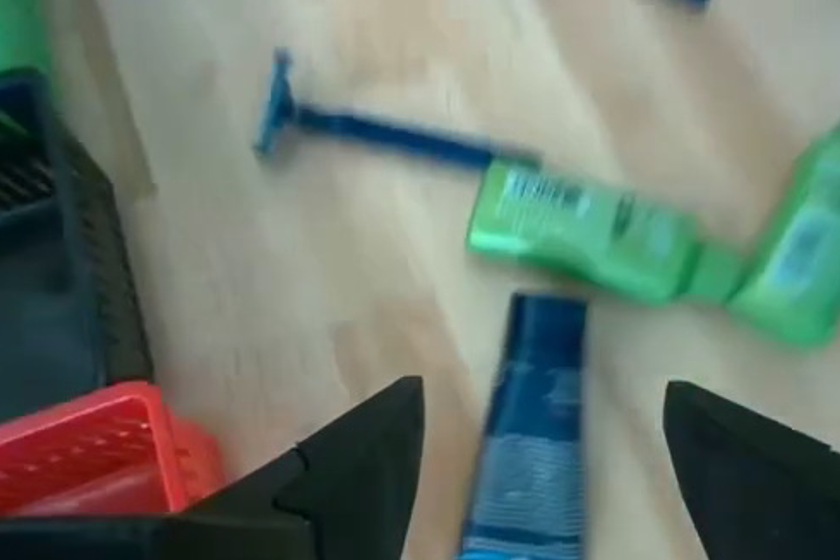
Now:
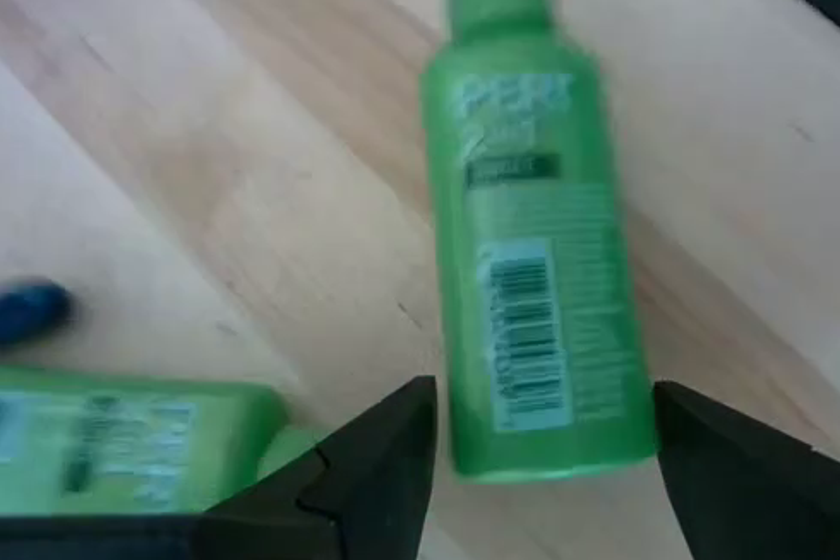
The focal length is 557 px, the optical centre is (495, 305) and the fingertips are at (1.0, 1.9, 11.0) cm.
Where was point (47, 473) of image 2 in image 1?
[607, 221]
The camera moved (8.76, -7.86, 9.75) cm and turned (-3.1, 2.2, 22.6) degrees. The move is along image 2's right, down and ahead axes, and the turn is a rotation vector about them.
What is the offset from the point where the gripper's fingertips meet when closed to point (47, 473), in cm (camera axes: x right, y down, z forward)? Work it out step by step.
Same point in image 1: (607, 221)
Lens distortion: small
With the camera's turn undone = (607, 221) rotated by (3.1, -2.2, -22.6) degrees = (540, 158)
Shift in x = 540 - 47 = 493 px
Pixels from centre = 540 - 495 = 45 px
Depth = (focal length · move right - pixels from centre · move ahead) / shift = (557 · 8.76 - 45 · 9.75) / 493 = (4879.32 - 438.75) / 493 = 4440.57 / 493 = 9.0 cm
Right of the camera ≈ -7.4 cm
Down from the camera ≈ 2.8 cm
From the fingertips = (right, down, depth) - fingertips = (-7.4, 2.8, 9.0) - (1.0, 1.9, 11.0) = (-8.4, 0.9, -2.0) cm
Would closing now pinch that exact spot? no
